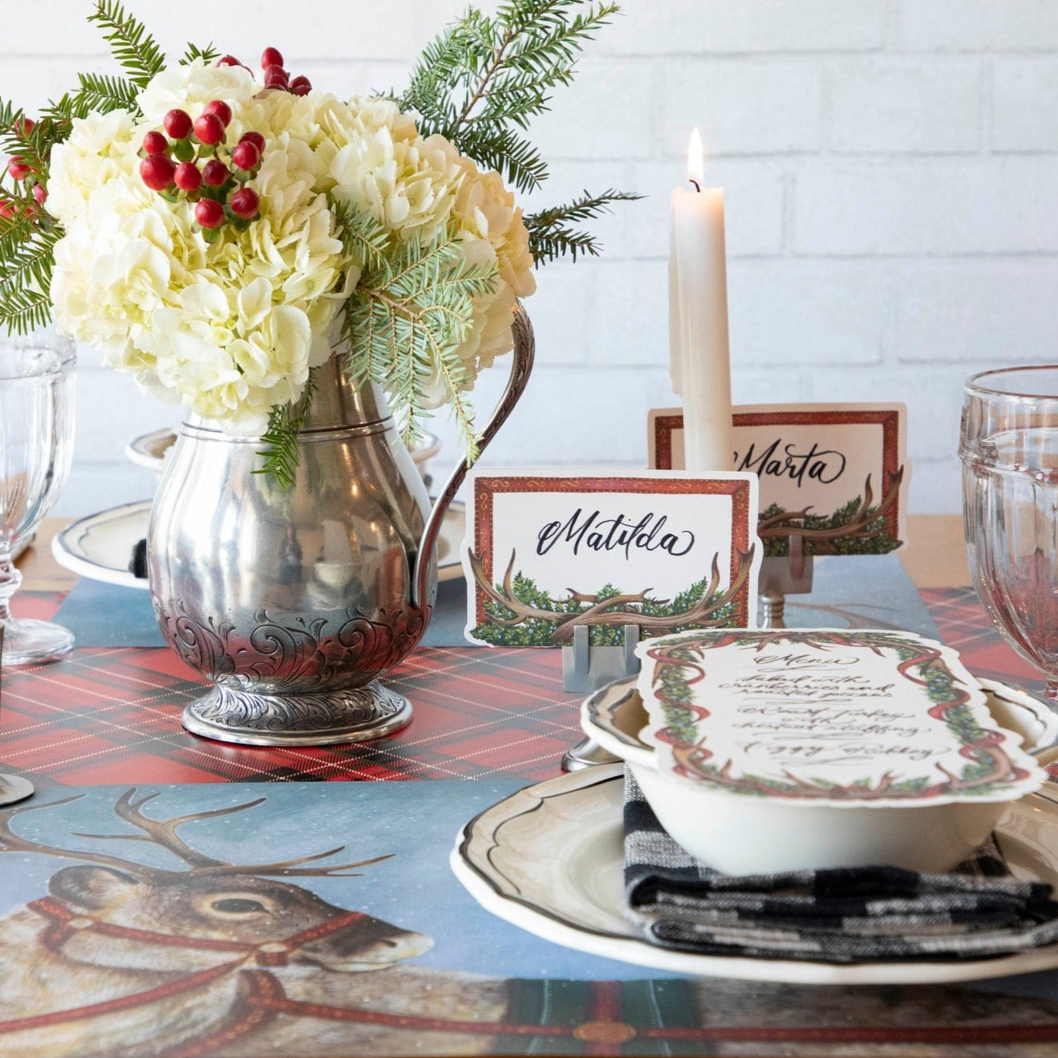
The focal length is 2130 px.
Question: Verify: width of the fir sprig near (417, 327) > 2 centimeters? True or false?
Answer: true

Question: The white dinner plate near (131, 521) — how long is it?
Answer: 23.4 centimeters

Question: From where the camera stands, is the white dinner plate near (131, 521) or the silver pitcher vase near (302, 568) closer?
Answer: the silver pitcher vase

